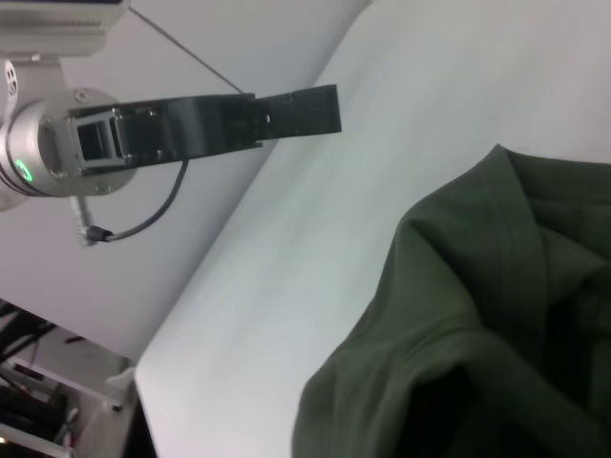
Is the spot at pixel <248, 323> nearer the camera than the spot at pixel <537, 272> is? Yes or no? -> no
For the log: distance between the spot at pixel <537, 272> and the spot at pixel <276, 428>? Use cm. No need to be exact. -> ~25 cm
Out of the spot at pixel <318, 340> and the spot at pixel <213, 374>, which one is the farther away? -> The spot at pixel <213, 374> sits farther back.
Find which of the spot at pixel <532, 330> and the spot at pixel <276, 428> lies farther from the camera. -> I think the spot at pixel <276, 428>.
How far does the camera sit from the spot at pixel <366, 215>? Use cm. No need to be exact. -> 50 cm from the camera.
